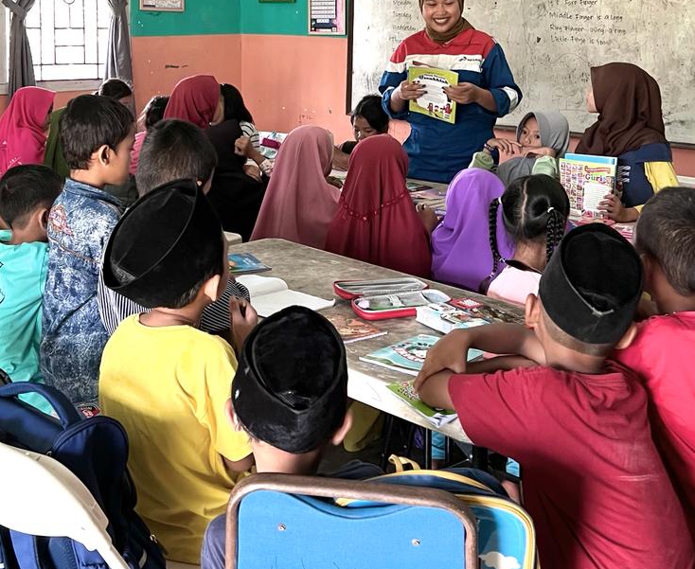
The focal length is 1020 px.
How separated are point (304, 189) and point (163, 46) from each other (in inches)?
178

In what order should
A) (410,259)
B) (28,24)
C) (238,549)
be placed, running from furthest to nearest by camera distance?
1. (28,24)
2. (410,259)
3. (238,549)

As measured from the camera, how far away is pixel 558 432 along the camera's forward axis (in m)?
1.62

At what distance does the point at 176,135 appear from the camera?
294cm

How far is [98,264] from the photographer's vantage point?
2.42 meters

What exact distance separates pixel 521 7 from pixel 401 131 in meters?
1.46

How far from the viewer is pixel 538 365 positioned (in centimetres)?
192

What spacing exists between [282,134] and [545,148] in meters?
3.31

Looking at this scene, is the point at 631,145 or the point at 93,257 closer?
the point at 93,257

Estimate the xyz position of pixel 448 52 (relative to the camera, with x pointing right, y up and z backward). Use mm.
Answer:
(460, 1058, -4663)

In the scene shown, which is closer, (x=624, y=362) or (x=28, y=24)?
(x=624, y=362)

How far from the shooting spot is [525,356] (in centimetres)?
213

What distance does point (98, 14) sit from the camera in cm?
759

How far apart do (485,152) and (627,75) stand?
0.63m

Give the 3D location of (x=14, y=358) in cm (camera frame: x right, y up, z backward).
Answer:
(-83, -18, -252)

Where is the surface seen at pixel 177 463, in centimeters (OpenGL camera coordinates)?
(-30, -32, -183)

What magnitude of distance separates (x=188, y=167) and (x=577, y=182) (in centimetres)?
151

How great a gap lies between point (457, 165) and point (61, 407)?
3176 mm

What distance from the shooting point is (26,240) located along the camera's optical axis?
8.82 feet

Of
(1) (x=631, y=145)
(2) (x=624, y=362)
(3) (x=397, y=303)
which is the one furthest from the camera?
(1) (x=631, y=145)

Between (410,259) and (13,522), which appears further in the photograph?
(410,259)

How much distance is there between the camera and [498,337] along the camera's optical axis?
6.97 feet

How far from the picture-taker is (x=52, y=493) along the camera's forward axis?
1410 millimetres
